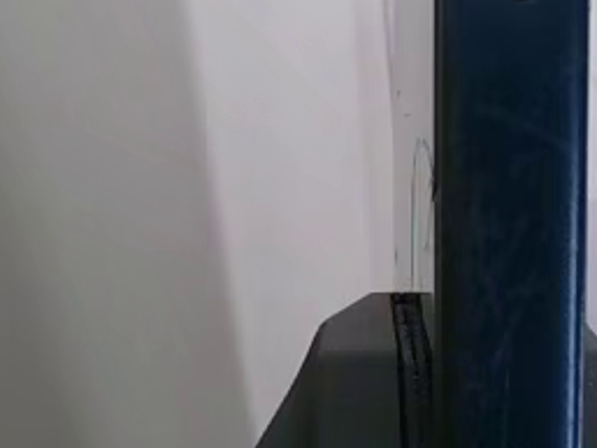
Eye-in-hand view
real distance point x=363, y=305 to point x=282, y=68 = 0.133 metres.
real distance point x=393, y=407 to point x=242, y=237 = 0.118 metres.
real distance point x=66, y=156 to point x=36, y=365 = 0.034 metres.
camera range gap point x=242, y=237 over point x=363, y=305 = 0.095 metres.
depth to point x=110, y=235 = 0.151 metres.
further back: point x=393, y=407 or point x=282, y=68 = Point x=282, y=68.
